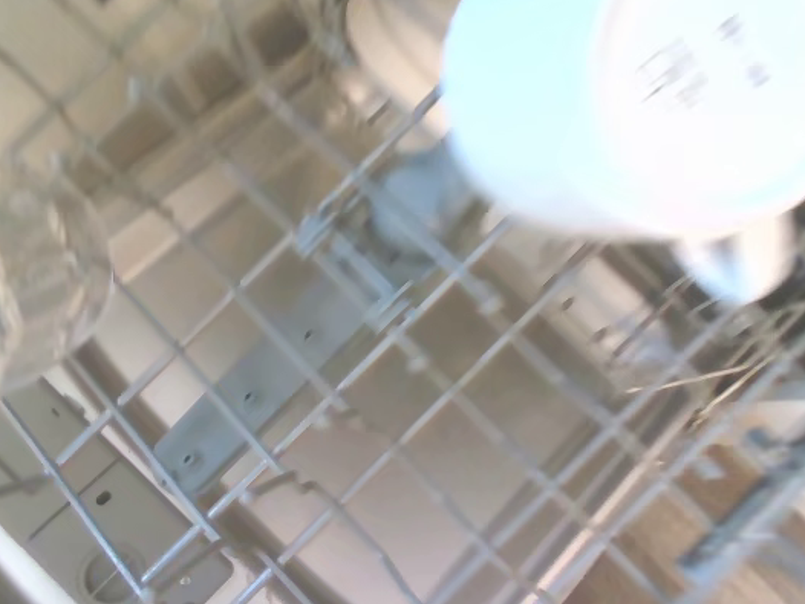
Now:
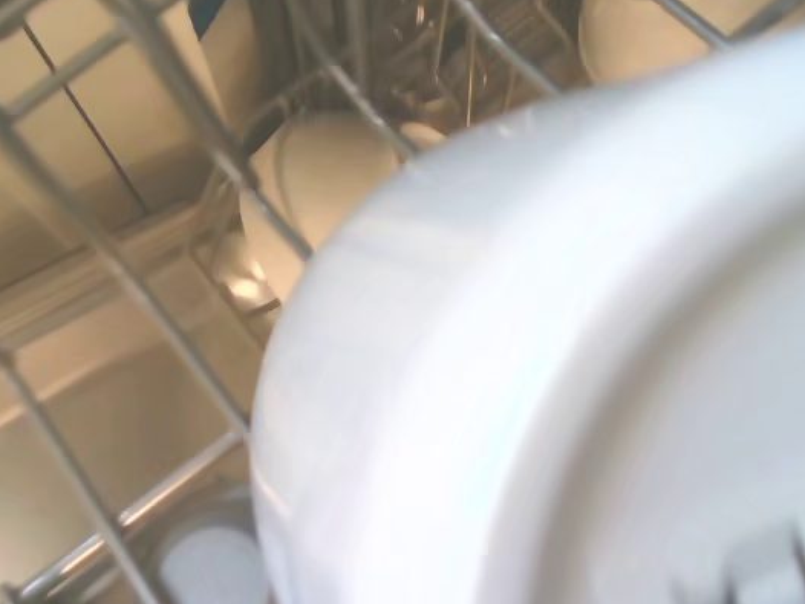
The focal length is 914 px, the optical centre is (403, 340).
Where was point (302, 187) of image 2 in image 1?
[398, 7]
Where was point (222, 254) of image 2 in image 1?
[331, 83]
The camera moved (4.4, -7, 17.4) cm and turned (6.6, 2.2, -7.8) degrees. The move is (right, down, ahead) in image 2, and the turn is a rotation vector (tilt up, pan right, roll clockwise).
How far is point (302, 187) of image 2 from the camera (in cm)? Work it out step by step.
In image 1: (398, 7)
Lens distortion: small
Without the rotation = (398, 7) rotated by (-6.6, -2.2, 7.8) degrees = (400, 122)
Parallax in x = 400 − 302 = 98 px
Pixels from centre = 400 − 403 = -3 px
Depth = (focal length × move right − pixels from centre × move ahead) / parallax = (914 × 4.4 − (-3) × 17.4) / 98 = (4021.6 − (-52.2)) / 98 = 4073.8 / 98 = 41.6 cm
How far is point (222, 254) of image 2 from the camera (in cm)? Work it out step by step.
In image 1: (331, 83)
Lens distortion: small
Without the rotation = (331, 83) rotated by (-6.6, -2.2, 7.8) degrees = (326, 183)
Parallax in x = 326 − 222 = 104 px
Pixels from centre = 326 − 403 = -77 px
Depth = (focal length × move right − pixels from centre × move ahead) / parallax = (914 × 4.4 − (-77) × 17.4) / 104 = (4021.6 − (-1339.8)) / 104 = 5361.4 / 104 = 51.6 cm
